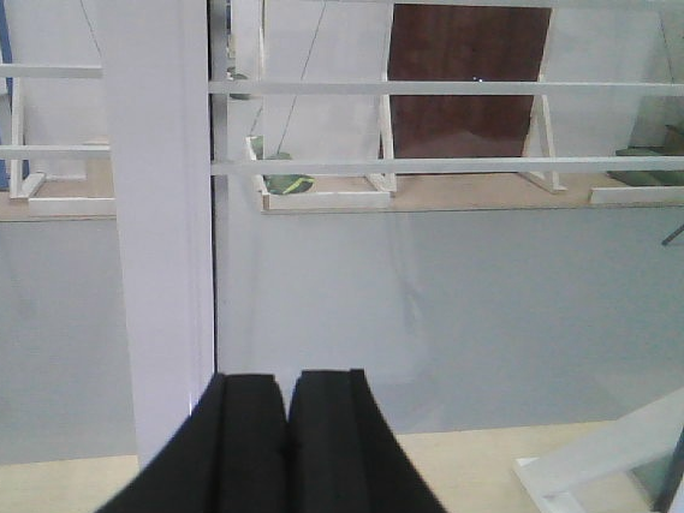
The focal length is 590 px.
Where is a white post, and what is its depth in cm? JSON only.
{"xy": [153, 42], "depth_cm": 43.0}
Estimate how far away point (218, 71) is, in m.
0.452
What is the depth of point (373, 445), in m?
0.089
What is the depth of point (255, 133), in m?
0.487
